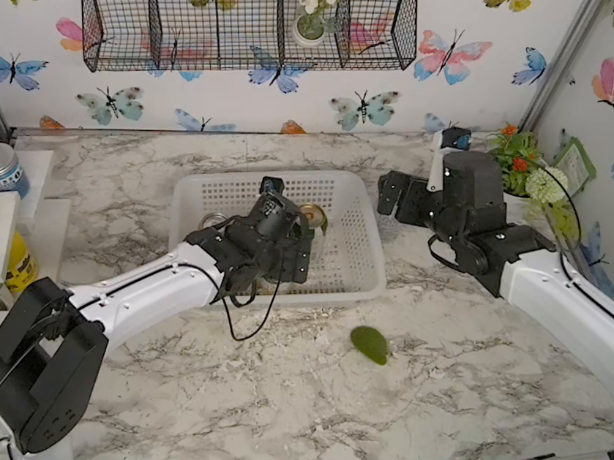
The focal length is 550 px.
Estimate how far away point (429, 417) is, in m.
0.851
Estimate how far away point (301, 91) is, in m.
1.177
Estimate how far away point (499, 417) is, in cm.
85.1
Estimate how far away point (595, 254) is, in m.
1.053
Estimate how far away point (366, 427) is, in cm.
84.0
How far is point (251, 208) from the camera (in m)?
0.698
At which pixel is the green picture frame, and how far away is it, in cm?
(575, 160), 110.4 cm
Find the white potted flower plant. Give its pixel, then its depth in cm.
(527, 181), 96.2 cm
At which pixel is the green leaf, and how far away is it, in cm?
(372, 345), 91.1 cm
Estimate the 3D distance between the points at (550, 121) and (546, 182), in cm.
34.9
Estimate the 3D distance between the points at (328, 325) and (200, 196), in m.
0.329
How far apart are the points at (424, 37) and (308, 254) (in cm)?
54.5
